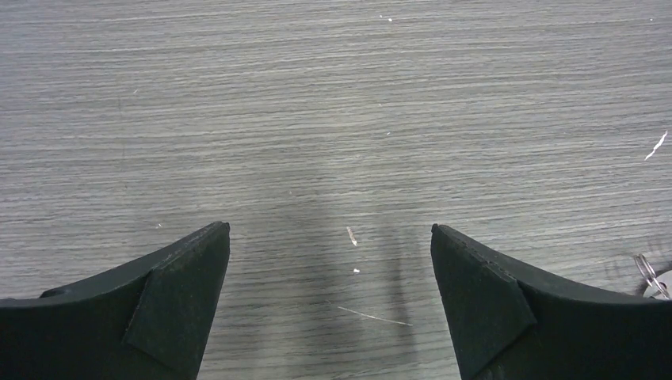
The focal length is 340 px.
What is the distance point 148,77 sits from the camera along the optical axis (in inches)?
8.24

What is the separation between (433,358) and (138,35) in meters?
0.26

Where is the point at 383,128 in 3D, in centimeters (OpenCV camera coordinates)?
(2.8, -3.7, 20.0)

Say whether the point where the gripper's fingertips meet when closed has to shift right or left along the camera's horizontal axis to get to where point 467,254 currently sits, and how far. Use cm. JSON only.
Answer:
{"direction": "right", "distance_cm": 4.5}

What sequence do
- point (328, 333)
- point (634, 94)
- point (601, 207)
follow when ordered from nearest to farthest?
point (328, 333) → point (601, 207) → point (634, 94)

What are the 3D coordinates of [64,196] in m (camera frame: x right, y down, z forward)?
(-0.148, 0.002, 0.184)

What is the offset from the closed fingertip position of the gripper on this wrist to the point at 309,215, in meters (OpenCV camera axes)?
(-0.012, -0.005, 0.033)

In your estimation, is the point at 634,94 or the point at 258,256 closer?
the point at 258,256

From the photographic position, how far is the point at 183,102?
204 millimetres

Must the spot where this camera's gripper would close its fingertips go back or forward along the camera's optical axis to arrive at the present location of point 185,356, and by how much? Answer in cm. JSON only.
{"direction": "back", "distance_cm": 4.4}

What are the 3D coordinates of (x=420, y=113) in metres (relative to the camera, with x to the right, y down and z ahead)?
(0.050, -0.047, 0.203)

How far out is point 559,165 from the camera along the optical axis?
193mm

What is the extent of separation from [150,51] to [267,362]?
0.20 meters

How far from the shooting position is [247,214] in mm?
182

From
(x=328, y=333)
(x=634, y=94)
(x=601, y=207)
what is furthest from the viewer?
(x=634, y=94)

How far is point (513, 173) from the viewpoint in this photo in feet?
0.63

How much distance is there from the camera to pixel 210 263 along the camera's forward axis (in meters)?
0.13

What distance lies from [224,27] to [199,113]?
0.215 feet

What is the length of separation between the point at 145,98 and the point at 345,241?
0.15m

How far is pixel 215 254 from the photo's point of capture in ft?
0.43

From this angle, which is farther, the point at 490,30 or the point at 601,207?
the point at 490,30

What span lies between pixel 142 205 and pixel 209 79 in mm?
85

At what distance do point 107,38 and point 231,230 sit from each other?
157 millimetres

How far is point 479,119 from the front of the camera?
0.20m

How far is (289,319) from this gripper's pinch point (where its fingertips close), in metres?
0.05

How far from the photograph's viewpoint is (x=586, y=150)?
19.7 cm
